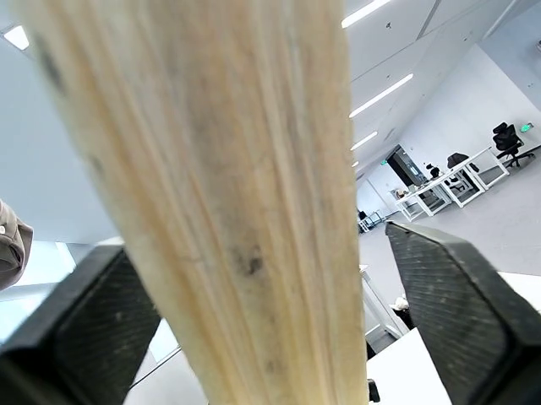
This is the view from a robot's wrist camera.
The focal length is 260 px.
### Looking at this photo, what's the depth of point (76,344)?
roughly 2.0 in

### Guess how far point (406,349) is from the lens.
roughly 26.6 in

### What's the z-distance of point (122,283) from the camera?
roughly 2.6 in

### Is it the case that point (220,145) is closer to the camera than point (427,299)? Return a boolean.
true

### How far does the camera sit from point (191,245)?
roughly 1.7 in

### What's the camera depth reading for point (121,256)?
roughly 2.6 in

